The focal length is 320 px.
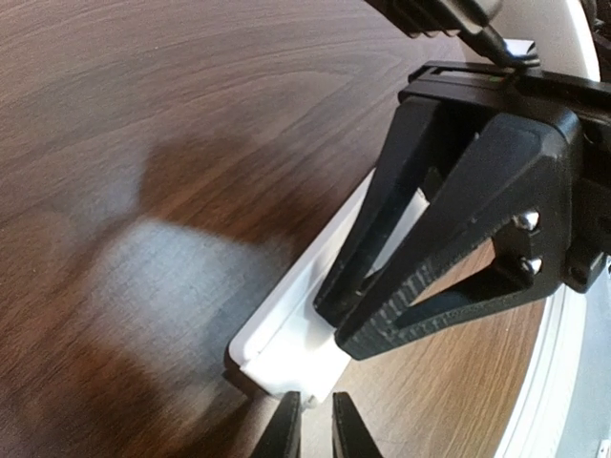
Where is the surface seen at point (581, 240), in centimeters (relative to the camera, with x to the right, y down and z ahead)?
(8.5, 0.1, 7.8)

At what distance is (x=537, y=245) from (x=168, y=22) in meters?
0.194

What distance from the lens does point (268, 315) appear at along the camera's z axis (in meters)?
0.102

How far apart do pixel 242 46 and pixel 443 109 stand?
0.404 ft

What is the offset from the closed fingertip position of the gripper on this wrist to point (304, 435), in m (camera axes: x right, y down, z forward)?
(-0.005, 0.027, 0.022)

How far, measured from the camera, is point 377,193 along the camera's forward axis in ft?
0.318

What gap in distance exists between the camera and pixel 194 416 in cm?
9.7

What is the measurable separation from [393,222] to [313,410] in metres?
0.083

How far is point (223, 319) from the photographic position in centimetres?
11.3

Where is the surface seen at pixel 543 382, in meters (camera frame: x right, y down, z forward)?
(0.216, 0.134, 0.227)

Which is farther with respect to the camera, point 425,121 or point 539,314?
point 539,314

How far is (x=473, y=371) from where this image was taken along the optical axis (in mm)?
177

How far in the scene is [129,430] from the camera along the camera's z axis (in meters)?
0.084

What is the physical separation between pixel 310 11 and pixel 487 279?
0.216 m

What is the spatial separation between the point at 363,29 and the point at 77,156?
0.760ft

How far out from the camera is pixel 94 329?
8.9cm

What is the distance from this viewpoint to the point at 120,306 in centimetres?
9.6

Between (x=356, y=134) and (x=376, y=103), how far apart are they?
0.039 m

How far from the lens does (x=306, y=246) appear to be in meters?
0.140

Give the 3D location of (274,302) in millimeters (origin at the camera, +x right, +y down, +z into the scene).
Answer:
(-13, 22, 108)

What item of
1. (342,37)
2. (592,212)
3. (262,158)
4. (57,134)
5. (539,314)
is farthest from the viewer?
(539,314)

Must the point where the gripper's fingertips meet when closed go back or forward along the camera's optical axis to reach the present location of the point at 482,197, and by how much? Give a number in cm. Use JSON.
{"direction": "back", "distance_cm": 2.7}

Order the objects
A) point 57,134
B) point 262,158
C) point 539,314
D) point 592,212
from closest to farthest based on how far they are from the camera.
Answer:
point 592,212
point 57,134
point 262,158
point 539,314

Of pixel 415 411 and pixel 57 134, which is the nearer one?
pixel 57 134

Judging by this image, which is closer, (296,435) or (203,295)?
(296,435)

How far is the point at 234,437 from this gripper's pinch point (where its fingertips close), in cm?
3.8

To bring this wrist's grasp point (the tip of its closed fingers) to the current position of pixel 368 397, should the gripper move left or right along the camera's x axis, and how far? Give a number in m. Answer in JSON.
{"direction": "right", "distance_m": 0.024}
